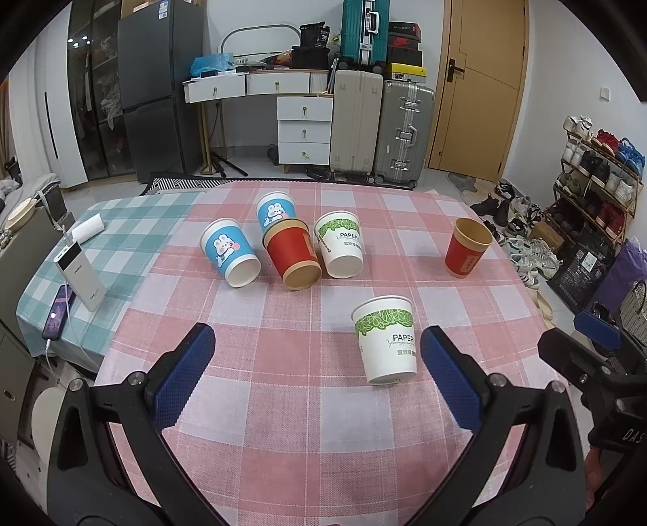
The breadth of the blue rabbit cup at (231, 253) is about 6.0 cm.
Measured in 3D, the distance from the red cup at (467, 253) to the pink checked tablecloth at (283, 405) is 34.0 cm.
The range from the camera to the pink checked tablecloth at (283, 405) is 23.0 cm.
